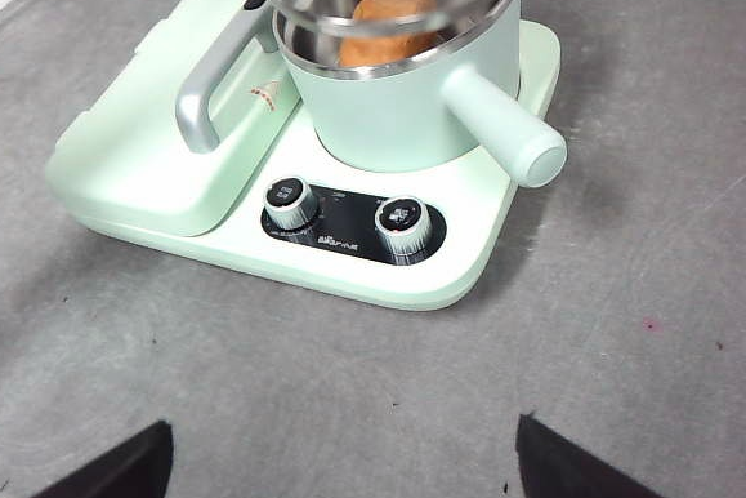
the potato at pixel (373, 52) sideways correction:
Right 1.6 cm.
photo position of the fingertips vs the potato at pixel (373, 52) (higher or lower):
Lower.
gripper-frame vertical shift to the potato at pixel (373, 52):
Up 8.3 cm.
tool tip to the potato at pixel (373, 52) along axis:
26.3 cm.
